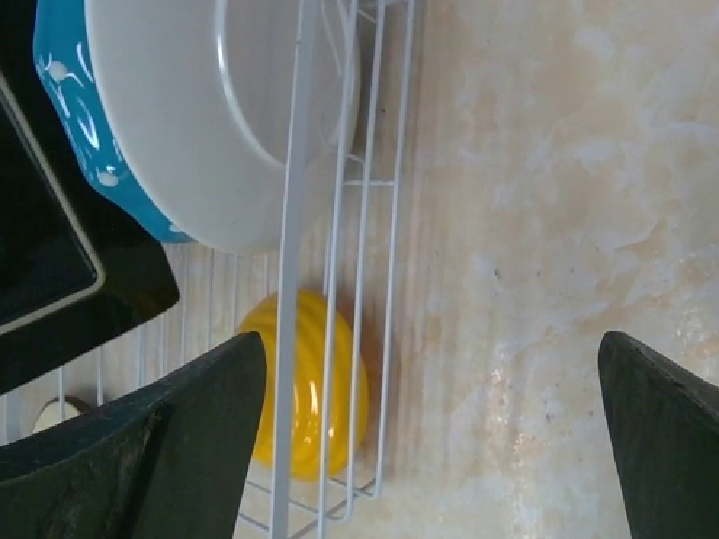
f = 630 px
What's the distance to the point at x=243, y=227 from the camera position (cm)? No need to be exact. Don't use digits. thirty-one centimetres
What's the distance to the point at x=427, y=96 from the camera position (cm)? No need to be exact. Don't use digits. thirty-eight centimetres
What's the distance to the point at x=526, y=31 from the camera position (cm)? No need to be exact. Don't use digits. thirty-four centimetres
What's the distance to the point at x=679, y=83 from the camera position (cm)? No need to be exact. Don't use digits. twenty-eight centimetres
What's the distance to the point at x=22, y=307 from the camera position (cm)? No need to be exact. Don't use digits. thirty-five centimetres
What's the distance to the point at x=109, y=481 from the camera position (cm)? No need to be exact. Don't use digits. eight centimetres
How far is the point at x=42, y=205 from where the picture was taken (cm)? No need to be exact. Don't use digits. thirty-five centimetres
